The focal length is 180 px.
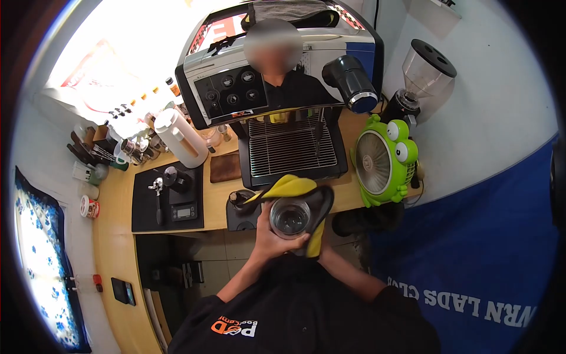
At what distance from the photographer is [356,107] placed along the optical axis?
190 mm

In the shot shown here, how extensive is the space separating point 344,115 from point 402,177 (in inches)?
16.81

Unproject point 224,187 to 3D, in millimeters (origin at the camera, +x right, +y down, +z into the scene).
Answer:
(-233, 13, 641)

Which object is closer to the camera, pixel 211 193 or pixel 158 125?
pixel 158 125

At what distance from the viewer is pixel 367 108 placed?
0.619ft

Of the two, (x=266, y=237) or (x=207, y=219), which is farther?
(x=207, y=219)

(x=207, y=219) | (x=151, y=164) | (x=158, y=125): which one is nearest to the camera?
(x=158, y=125)

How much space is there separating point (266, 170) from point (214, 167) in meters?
0.264

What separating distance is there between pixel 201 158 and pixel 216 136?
104mm

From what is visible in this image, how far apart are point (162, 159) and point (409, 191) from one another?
1.083 m

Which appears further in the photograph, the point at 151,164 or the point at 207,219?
the point at 151,164

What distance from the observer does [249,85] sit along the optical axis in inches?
8.37

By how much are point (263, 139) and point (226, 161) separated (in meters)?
0.206

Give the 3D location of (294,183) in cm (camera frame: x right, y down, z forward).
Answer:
(1.1, -0.1, 28.7)

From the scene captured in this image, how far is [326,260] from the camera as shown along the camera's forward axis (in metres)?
0.357

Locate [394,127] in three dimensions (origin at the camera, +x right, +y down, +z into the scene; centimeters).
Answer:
(26.1, -13.8, 37.1)

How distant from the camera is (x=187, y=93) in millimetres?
203

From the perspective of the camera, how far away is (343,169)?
502mm

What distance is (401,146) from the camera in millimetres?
352

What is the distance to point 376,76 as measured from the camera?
8.21 inches

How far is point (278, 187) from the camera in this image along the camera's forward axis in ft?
0.924

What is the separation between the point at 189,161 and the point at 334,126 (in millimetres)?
562

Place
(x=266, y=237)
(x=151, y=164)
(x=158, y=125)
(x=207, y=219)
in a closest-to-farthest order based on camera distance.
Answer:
(x=266, y=237) < (x=158, y=125) < (x=207, y=219) < (x=151, y=164)
